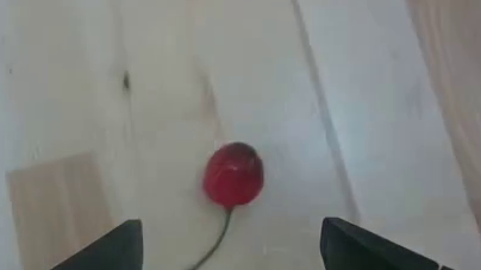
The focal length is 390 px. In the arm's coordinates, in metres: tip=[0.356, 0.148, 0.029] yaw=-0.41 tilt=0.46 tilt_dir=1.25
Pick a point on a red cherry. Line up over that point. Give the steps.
Red cherry: pixel (231, 174)
Going straight down, the gripper lands at: (228, 224)
Offset right in the image ≈ 0.001 m
Offset up in the image ≈ 0.019 m
Image right, in the arm's axes = (cos(yaw), sin(yaw)) = (cos(-0.41), sin(-0.41)) = (0.917, -0.399)
Image up, in the arm's axes = (-sin(yaw), cos(yaw)) = (0.399, 0.917)
Move = offset right × image right + offset up × image up = 0.001 × (0.917, -0.399) + 0.019 × (0.399, 0.917) = (0.008, 0.017) m
New position = tip + move = (0.356, 0.148) + (0.008, 0.017) = (0.364, 0.165) m
Length of the move = √(0.008² + 0.017²) = 0.019 m
Lined up before the move (within 0.02 m)? 0.019 < 0.02, so yes
